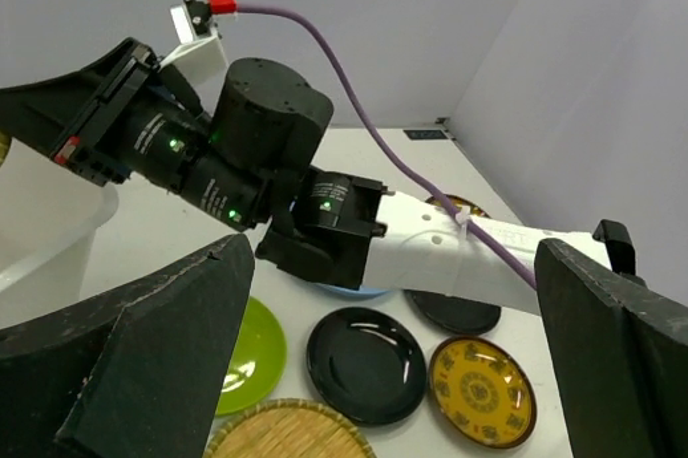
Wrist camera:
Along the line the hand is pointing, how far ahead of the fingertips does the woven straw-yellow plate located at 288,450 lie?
About 4.0 cm.

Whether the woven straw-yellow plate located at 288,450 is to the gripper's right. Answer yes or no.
No.

